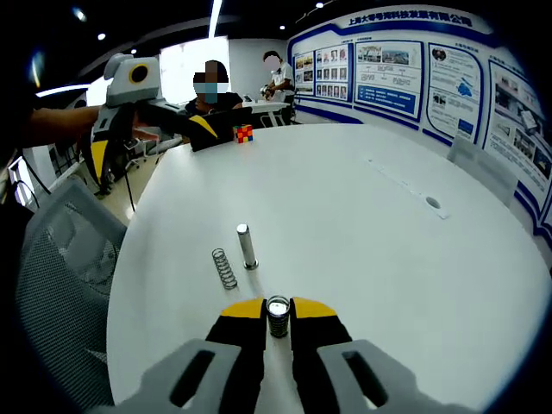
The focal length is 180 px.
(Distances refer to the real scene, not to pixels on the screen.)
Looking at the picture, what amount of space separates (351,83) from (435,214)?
2.888 meters

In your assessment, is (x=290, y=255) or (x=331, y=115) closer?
(x=290, y=255)

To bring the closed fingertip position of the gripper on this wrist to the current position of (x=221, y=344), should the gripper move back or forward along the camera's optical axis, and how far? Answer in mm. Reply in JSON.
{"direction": "back", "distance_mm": 73}

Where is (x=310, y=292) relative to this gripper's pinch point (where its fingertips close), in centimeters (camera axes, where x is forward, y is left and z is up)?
(4.7, -2.8, -1.9)

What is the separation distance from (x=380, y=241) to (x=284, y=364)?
7.66 inches

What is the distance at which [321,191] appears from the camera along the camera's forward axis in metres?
0.323

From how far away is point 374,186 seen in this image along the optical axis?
13.20 inches

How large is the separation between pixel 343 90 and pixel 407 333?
3.238m

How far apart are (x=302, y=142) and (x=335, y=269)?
1.527 ft

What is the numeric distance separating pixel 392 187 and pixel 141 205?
1.784 feet

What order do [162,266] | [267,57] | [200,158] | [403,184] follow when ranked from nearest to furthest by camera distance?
[162,266], [403,184], [200,158], [267,57]

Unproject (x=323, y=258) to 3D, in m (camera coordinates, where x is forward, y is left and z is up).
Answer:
(0.207, -0.053, -0.053)

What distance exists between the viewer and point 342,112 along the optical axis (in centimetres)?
261.6

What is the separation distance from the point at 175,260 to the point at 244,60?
191.88 inches

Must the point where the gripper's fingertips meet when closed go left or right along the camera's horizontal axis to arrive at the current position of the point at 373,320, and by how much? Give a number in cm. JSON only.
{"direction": "right", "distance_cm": 8.9}

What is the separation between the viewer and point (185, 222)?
0.866 ft

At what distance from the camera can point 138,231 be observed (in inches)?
9.79

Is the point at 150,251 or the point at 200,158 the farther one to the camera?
the point at 200,158

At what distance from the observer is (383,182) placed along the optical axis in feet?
1.147

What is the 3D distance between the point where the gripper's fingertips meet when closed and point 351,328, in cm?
8.0

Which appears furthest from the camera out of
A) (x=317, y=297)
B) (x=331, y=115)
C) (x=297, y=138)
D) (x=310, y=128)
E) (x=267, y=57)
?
(x=331, y=115)

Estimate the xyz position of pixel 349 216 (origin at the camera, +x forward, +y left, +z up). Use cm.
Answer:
(26.5, -10.8, -0.5)

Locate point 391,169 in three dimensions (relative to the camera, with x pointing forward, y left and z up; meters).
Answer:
(0.408, -0.297, 0.117)

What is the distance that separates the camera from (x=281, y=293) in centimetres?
17.4

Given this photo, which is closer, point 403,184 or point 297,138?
point 403,184

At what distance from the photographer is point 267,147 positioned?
1.711ft

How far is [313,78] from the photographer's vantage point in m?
2.921
